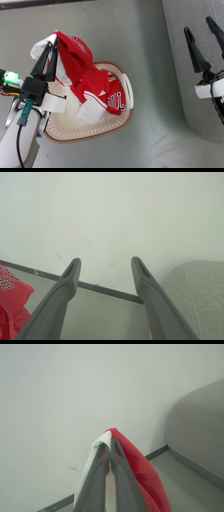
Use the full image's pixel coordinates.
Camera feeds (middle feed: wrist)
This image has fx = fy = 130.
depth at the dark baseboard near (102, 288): 61.1 centimeters.
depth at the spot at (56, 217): 46.4 centimeters.
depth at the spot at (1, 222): 56.4 centimeters.
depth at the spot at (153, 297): 7.0 centimeters.
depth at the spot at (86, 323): 51.5 centimeters.
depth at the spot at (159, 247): 41.5 centimeters.
